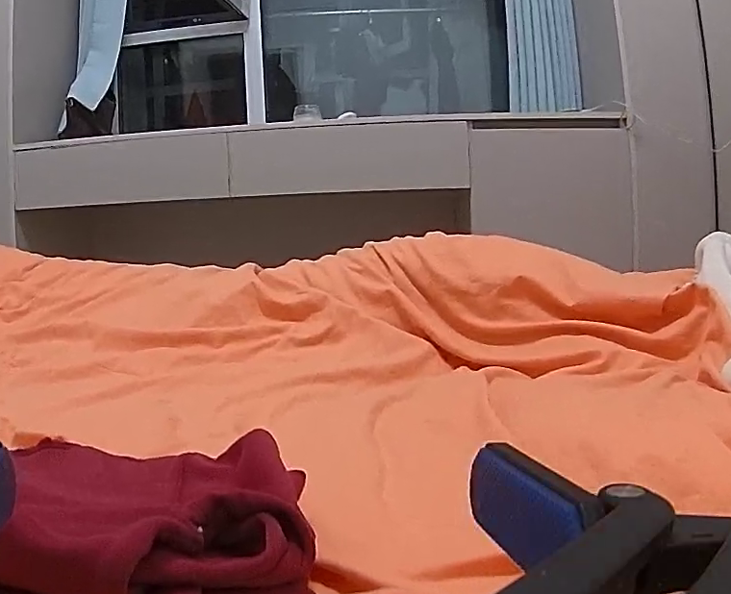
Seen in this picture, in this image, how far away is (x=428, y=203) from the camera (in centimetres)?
203.1

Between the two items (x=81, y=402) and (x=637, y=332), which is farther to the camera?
(x=637, y=332)

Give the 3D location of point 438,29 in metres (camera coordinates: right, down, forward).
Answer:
(0.322, -1.080, 2.758)

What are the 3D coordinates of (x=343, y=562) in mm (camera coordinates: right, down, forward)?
(-8, 145, 370)

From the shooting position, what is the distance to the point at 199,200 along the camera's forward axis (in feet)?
6.464

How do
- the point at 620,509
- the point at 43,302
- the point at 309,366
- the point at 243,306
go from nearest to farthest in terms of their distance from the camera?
the point at 620,509
the point at 309,366
the point at 243,306
the point at 43,302

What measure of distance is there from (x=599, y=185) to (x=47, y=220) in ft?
5.500

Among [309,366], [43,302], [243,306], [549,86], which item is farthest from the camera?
[549,86]

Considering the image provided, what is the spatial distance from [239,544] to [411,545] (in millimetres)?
142

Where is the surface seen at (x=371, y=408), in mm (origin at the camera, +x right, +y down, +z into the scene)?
(8, 112, 710)

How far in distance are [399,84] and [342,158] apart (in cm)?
98.0

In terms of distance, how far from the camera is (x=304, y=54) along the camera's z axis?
2762 mm

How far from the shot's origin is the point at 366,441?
61.8 centimetres

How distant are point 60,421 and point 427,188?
1437 mm

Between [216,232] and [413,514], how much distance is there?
175.6cm

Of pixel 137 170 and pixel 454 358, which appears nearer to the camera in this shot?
pixel 454 358

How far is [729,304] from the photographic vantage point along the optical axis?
2.684ft

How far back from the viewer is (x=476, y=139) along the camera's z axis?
6.305 feet

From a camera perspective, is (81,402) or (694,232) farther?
(694,232)

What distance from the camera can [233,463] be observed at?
0.447 meters

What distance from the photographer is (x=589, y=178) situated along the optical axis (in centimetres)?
191.7

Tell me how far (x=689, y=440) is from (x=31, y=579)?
436 millimetres

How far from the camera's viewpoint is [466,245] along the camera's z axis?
1047mm
